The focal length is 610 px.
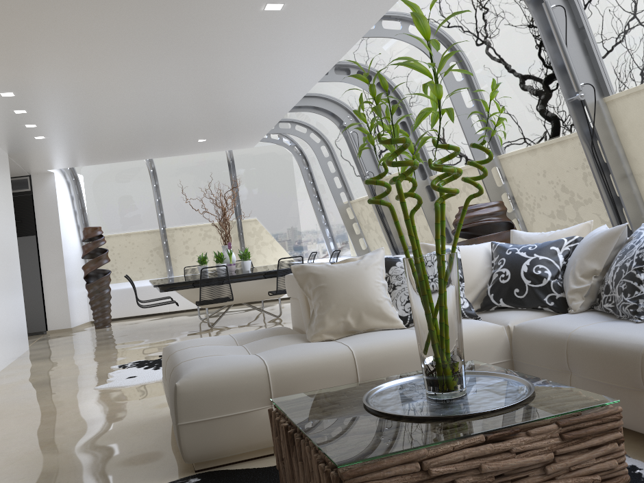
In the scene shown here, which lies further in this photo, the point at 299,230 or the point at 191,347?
the point at 299,230

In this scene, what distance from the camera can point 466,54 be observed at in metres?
6.25

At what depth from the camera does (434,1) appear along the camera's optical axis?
7.77 feet

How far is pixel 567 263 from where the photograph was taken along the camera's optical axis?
12.0ft

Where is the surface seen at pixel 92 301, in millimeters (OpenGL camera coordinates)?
(-4072, -1067, -10761)

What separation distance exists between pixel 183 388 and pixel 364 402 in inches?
41.6

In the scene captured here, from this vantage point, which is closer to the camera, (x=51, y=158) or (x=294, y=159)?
(x=51, y=158)

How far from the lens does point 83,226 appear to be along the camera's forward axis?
12083 mm

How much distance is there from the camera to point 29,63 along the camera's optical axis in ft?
17.4

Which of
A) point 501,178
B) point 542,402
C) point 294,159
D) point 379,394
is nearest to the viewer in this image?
point 542,402

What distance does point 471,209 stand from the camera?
5455 mm

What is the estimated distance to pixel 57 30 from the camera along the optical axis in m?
4.65

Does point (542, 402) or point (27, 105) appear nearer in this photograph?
point (542, 402)

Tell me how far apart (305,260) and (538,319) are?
951 cm

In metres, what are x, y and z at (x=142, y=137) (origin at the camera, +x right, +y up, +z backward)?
(-2.63, 1.53, -8.91)

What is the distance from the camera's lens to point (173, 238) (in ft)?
40.6

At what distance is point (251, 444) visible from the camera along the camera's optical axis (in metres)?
2.97

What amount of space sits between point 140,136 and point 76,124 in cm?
127

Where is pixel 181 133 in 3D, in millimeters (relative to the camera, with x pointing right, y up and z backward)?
(-2090, 1596, -8990)

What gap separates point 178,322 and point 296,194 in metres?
3.68

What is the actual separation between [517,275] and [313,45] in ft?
10.3

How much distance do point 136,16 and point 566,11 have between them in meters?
3.35

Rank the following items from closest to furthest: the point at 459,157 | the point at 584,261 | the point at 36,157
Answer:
the point at 584,261 < the point at 459,157 < the point at 36,157
